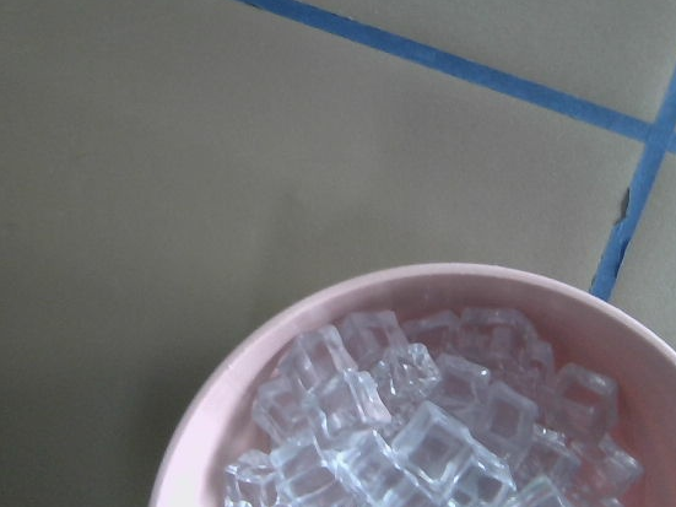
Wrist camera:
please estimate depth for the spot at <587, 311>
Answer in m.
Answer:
0.187 m from the camera.
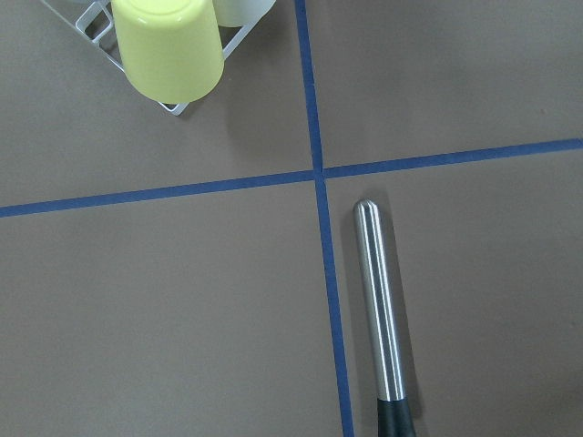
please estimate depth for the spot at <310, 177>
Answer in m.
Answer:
0.392 m from the camera.
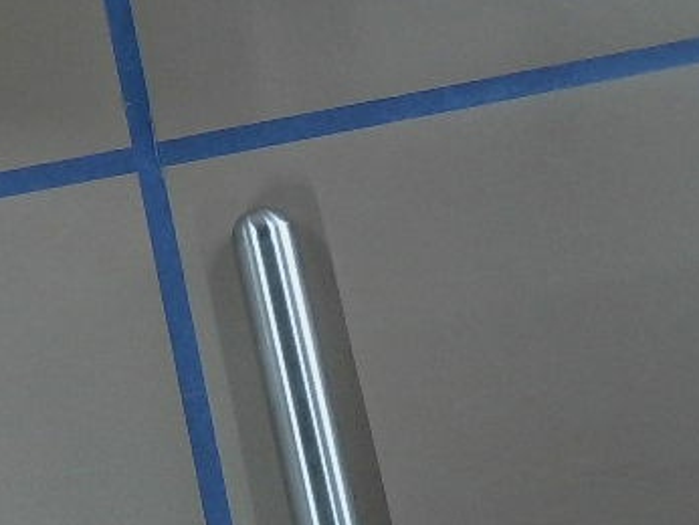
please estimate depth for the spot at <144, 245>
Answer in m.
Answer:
0.353 m from the camera.
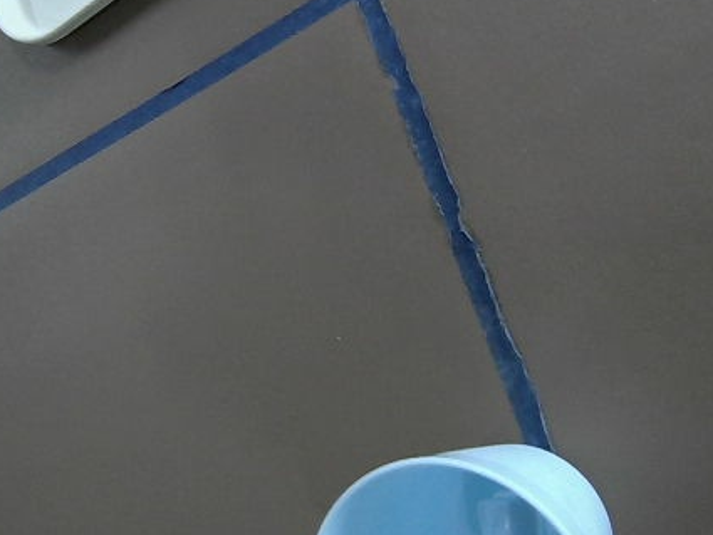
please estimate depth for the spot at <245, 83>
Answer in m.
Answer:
0.322 m from the camera.
